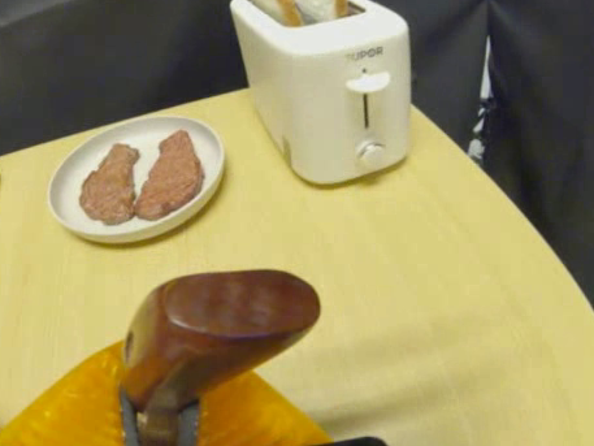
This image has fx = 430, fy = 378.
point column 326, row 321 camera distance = 32.0 cm.
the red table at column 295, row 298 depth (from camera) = Red table not visible.
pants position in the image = No pants visible.
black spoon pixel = No black spoon visible.
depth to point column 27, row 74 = 54.4 cm.
